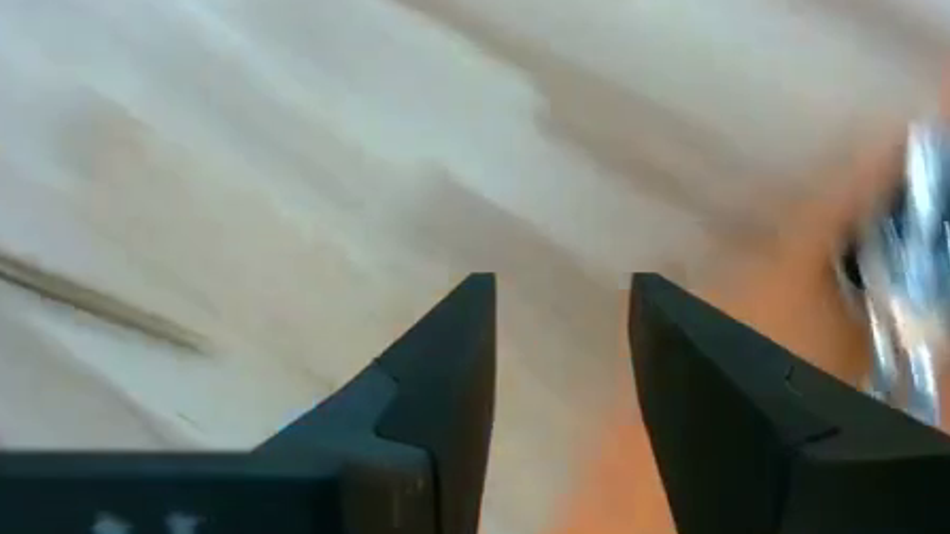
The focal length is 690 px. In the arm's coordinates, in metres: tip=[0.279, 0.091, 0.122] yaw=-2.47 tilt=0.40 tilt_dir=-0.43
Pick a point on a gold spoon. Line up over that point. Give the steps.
Gold spoon: pixel (9, 269)
Going straight down, the gripper lands at: (612, 243)
Gap right in the picture ≈ -0.227 m
Gap up in the picture ≈ -0.014 m
Picture right, in the arm's axes = (cos(yaw), sin(yaw)) = (cos(-2.47), sin(-2.47)) = (-0.783, -0.622)
Picture up, in the arm's axes = (-sin(yaw), cos(yaw)) = (0.622, -0.783)
Move = gap right × picture right + gap up × picture up = -0.227 × (-0.783, -0.622) + (-0.014) × (0.622, -0.783) = (0.169, 0.152) m
New position = tip + move = (0.279, 0.091) + (0.169, 0.152) = (0.448, 0.243) m
Distance to move = √(0.169² + 0.152²) = 0.227 m
Lined up already (within 0.02 m)? 0.227 ≥ 0.02, so no
